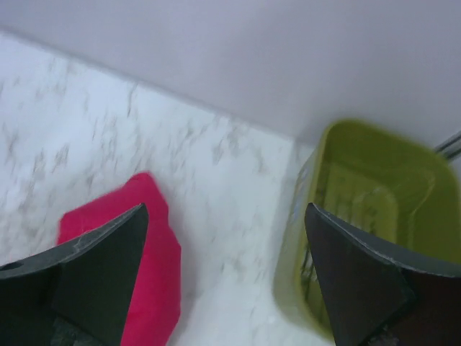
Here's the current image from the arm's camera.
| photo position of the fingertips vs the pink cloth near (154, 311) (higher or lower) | higher |
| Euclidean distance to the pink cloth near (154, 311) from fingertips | 37.4 centimetres |
